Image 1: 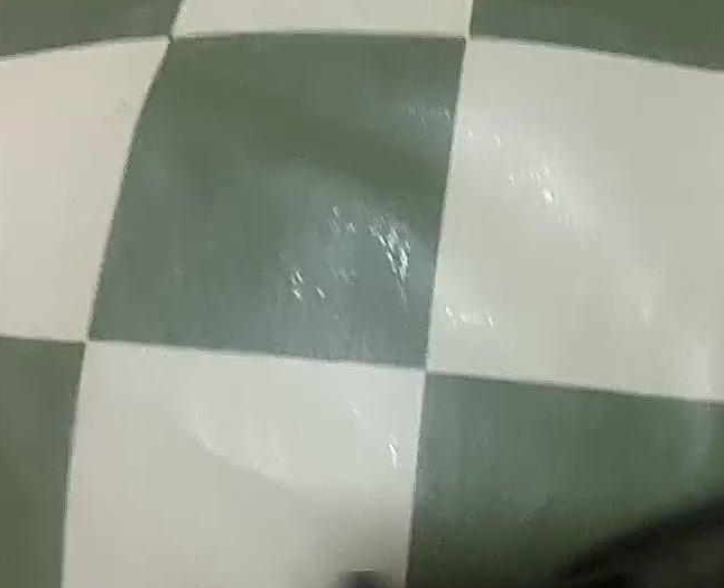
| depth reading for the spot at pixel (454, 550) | 12.3 cm. |
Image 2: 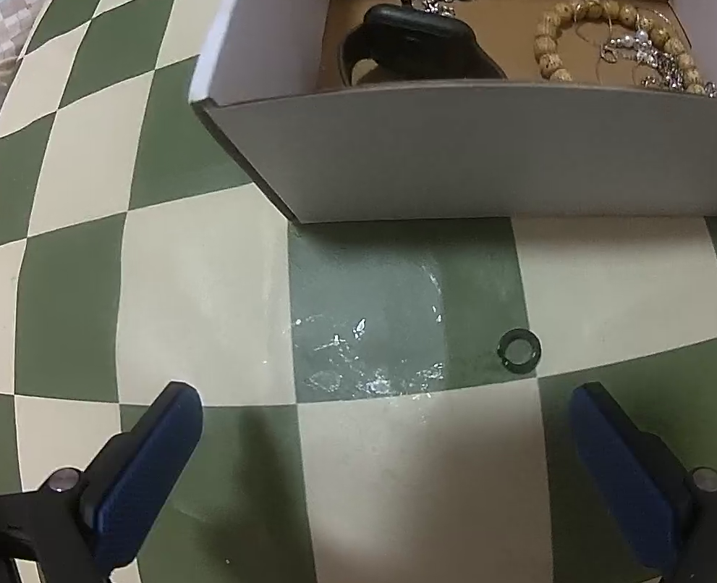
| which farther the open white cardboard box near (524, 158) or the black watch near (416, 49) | The black watch. |
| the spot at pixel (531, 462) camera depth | 12.2 cm. |
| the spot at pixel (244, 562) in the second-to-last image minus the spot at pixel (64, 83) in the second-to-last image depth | -4.2 cm. |
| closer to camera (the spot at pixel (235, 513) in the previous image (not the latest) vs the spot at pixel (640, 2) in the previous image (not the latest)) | The spot at pixel (235, 513) in the previous image (not the latest). |
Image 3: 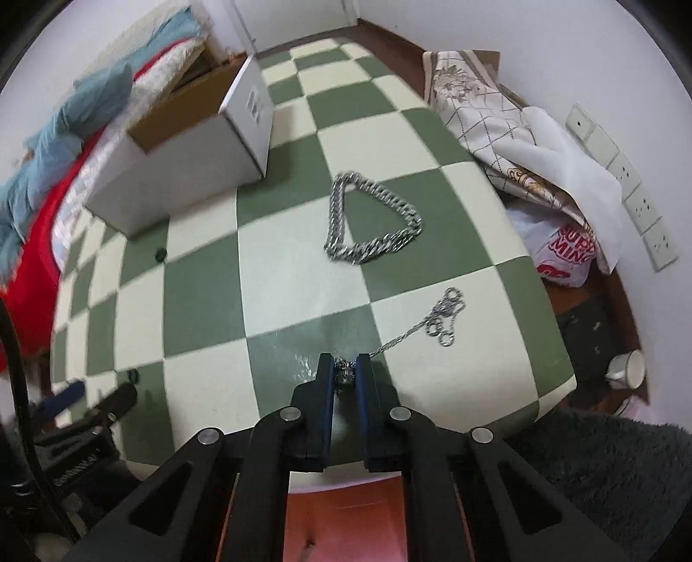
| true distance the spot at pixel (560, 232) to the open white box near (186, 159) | 61.3 cm. |
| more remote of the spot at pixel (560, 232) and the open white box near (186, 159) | The spot at pixel (560, 232). |
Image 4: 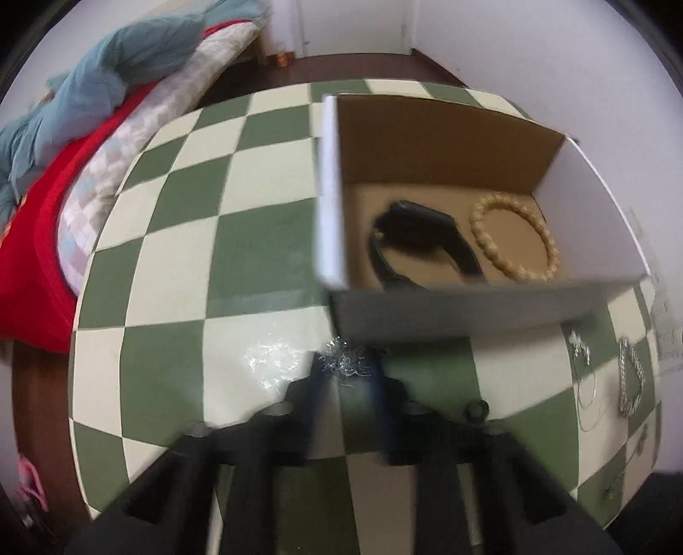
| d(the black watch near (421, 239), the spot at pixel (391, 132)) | 7.3 cm. |
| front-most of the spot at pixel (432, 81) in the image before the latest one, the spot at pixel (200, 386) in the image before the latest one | The spot at pixel (200, 386) in the image before the latest one. |
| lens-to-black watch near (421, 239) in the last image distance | 14.3 cm. |
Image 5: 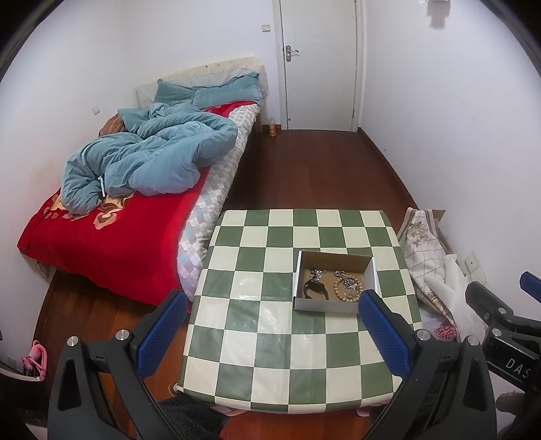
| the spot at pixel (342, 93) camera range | 189.3 cm. |
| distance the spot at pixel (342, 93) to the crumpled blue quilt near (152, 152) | 213.5 cm. |
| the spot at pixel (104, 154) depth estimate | 72.2 cm. |
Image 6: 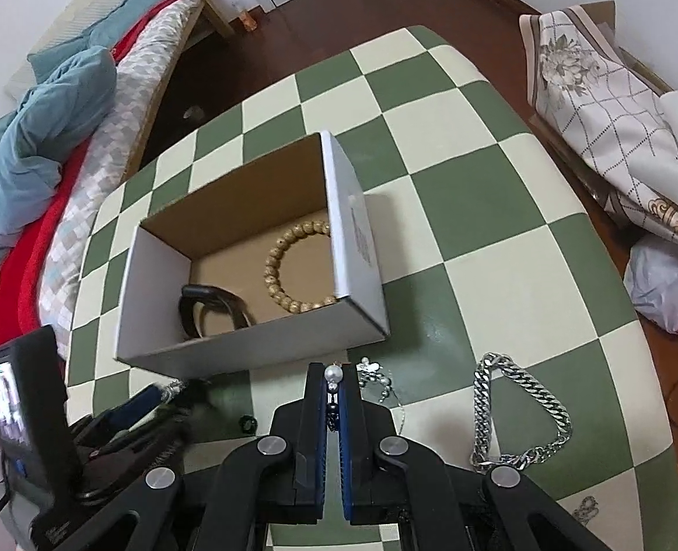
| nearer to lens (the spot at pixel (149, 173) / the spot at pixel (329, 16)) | The spot at pixel (149, 173). |
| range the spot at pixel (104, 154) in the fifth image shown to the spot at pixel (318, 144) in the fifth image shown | 193.0 cm. |
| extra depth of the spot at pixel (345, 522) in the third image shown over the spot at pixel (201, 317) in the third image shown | 28.3 cm. |
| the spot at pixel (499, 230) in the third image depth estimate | 14.4 cm. |
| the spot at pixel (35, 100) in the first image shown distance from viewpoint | 17.0 cm. |
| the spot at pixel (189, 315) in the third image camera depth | 16.6 cm. |
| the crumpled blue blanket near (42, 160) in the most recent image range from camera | 49.3 cm. |
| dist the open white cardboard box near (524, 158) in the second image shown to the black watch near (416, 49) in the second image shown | 6.4 cm. |
